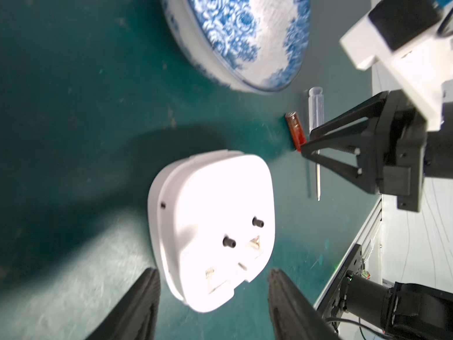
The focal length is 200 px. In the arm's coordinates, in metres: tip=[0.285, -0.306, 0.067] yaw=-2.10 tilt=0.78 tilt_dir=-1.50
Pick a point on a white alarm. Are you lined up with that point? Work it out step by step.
White alarm: at (209, 223)
Where the gripper would land, going straight down: (191, 262)
Error right in the image ≈ 0.014 m
Error up in the image ≈ 0.018 m
Image right, in the arm's axes = (cos(yaw), sin(yaw)) = (cos(-2.10), sin(-2.10)) = (-0.505, -0.863)
Image up, in the arm's axes = (-sin(yaw), cos(yaw)) = (0.863, -0.505)
Move = error right × image right + error up × image up = 0.014 × (-0.505, -0.863) + 0.018 × (0.863, -0.505) = (0.008, -0.021) m
Target = tip + move = (0.285, -0.306) + (0.008, -0.021) = (0.293, -0.327) m
Distance to move = √(0.008² + (-0.021)²) = 0.022 m
Lined up (within 0.02 m)? 0.022 ≥ 0.02, so no
